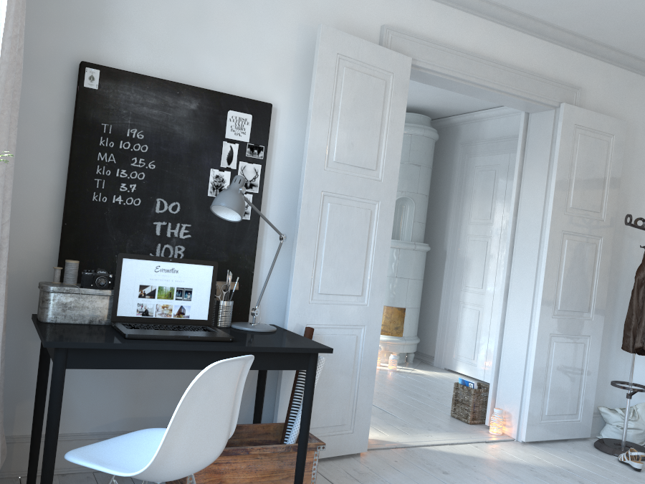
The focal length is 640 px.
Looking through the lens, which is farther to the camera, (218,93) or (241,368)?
(218,93)

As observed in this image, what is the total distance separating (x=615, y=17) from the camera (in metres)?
3.97

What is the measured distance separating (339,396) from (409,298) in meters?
3.39

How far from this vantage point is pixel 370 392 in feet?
12.2

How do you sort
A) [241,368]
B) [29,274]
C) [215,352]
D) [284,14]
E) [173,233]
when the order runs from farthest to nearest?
[284,14] → [173,233] → [29,274] → [215,352] → [241,368]

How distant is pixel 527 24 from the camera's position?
4141 mm

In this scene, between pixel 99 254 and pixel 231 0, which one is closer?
pixel 99 254

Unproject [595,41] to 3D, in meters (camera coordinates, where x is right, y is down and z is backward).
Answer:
(1.89, -1.38, -4.40)

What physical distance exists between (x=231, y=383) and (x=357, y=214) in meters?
1.71

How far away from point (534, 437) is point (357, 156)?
2.36m

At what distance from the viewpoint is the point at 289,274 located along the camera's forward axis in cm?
351

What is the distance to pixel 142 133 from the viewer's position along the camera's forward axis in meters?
3.05

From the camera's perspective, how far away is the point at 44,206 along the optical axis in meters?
2.92

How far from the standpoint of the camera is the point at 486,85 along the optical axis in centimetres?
406

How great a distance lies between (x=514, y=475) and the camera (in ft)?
12.0

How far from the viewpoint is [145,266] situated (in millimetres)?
2759

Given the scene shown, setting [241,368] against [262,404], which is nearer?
[241,368]

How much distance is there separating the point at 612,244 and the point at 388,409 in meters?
2.06

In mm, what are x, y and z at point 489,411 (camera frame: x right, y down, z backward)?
(1223, 1241, -4628)

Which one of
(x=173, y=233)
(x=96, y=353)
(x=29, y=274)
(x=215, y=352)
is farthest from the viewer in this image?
(x=173, y=233)

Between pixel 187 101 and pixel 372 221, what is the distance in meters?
1.21

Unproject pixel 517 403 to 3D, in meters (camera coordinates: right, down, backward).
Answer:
(1.36, 1.13, -4.41)

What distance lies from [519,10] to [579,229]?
154cm
